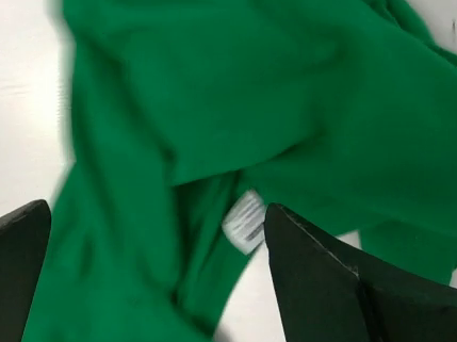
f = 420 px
To come in line with the gripper, the t-shirt near 247,67 has to travel across the image to the left.
The correct sideways move for the gripper to avoid the white label near 247,223 is to the left.
Toward the white label near 247,223, the t-shirt near 247,67 must move in the image in this vertical direction: down.
